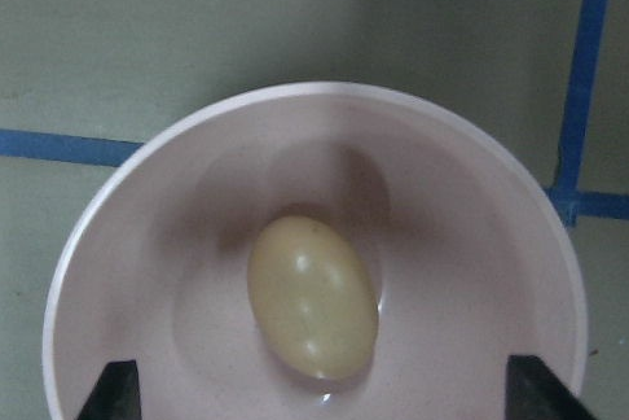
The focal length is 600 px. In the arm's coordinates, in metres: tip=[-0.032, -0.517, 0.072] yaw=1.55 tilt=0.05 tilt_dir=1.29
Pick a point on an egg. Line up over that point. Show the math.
Egg: at (312, 298)
Where the gripper would land: (304, 323)
Gap right in the picture ≈ 0.003 m
Gap up in the picture ≈ 0.008 m
Picture right, in the arm's axes = (cos(yaw), sin(yaw)) = (cos(1.55), sin(1.55)) = (0.021, 1.000)
Picture up, in the arm's axes = (-sin(yaw), cos(yaw)) = (-1.000, 0.021)
Move = gap right × picture right + gap up × picture up = 0.003 × (0.021, 1.000) + 0.008 × (-1.000, 0.021) = (-0.008, 0.003) m
Goal = tip + move = (-0.032, -0.517) + (-0.008, 0.003) = (-0.040, -0.514) m
Distance to move = √((-0.008)² + 0.003²) = 0.009 m
Lined up before moving (within 0.02 m)? 0.009 < 0.02, so yes
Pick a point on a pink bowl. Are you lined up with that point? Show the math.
Pink bowl: at (462, 241)
Where the gripper would land: (304, 323)
Gap right in the picture ≈ 0.054 m
Gap up in the picture ≈ 0.024 m
Picture right, in the arm's axes = (cos(yaw), sin(yaw)) = (cos(1.55), sin(1.55)) = (0.021, 1.000)
Picture up, in the arm's axes = (-sin(yaw), cos(yaw)) = (-1.000, 0.021)
Move = gap right × picture right + gap up × picture up = 0.054 × (0.021, 1.000) + 0.024 × (-1.000, 0.021) = (-0.023, 0.055) m
Goal = tip + move = (-0.032, -0.517) + (-0.023, 0.055) = (-0.055, -0.462) m
Distance to move = √((-0.023)² + 0.055²) = 0.060 m
Lined up (within 0.02 m)? 0.060 ≥ 0.02, so no
